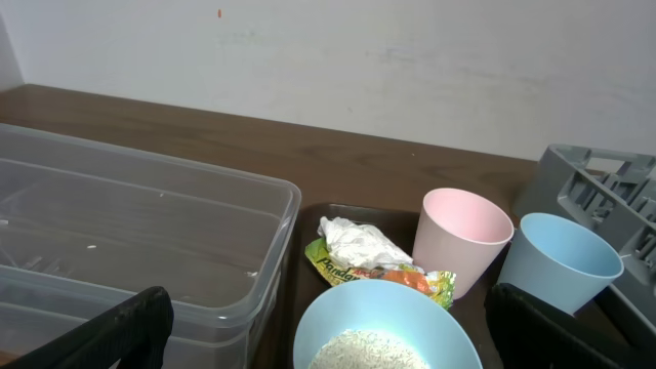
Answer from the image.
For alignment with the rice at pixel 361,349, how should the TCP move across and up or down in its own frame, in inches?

Move the gripper 0.9 inches right and 5.5 inches down.

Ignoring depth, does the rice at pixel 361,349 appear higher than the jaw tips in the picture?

No.

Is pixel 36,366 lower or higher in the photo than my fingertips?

In the photo, pixel 36,366 appears lower than the fingertips.

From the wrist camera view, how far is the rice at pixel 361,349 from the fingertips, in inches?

Estimated at 6.7 inches.

